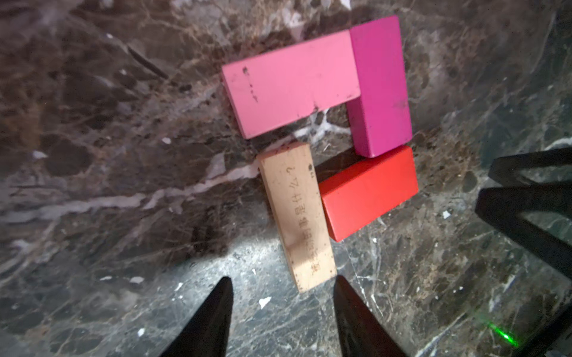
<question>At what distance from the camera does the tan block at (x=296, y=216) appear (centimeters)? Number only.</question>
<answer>10.2</answer>
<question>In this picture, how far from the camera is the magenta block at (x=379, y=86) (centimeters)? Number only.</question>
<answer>10.1</answer>
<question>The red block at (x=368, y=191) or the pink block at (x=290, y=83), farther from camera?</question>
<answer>red block</answer>
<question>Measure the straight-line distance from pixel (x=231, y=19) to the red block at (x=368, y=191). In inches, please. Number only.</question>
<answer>4.1</answer>
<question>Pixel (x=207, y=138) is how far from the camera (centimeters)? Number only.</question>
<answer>9.7</answer>
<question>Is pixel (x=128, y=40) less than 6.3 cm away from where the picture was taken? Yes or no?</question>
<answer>No</answer>
